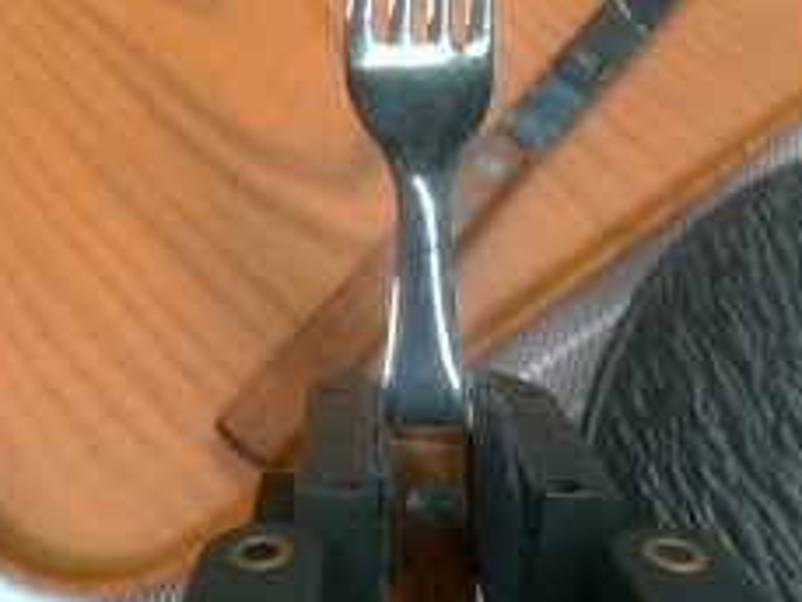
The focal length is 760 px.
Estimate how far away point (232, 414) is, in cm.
15.7
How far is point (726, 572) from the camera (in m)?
0.068
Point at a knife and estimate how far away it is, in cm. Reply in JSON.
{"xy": [334, 341], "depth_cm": 16.2}
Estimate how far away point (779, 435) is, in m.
0.160
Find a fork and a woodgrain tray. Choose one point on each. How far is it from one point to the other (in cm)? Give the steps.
Fork: at (418, 82), depth ≈ 10.1 cm
Woodgrain tray: at (68, 187), depth ≈ 18.1 cm
Gap in the image plane ≈ 7.8 cm
Depth gap = 18.1 - 10.1 = 8.0 cm
Straight-line distance = √(gap in the image plane² + depth gap²) = √(7.8² + 8.0²) = 11.2 cm
